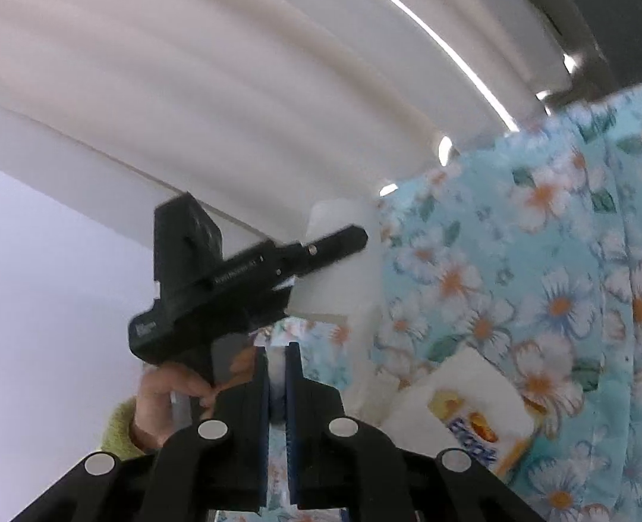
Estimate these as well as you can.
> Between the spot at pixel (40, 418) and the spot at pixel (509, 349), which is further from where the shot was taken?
The spot at pixel (40, 418)
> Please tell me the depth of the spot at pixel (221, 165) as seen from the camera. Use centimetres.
127.7 centimeters
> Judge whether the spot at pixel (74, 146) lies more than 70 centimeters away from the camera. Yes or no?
Yes
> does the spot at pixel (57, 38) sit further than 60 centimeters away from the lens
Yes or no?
Yes
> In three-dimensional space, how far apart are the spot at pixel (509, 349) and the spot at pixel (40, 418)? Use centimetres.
161.2 centimeters
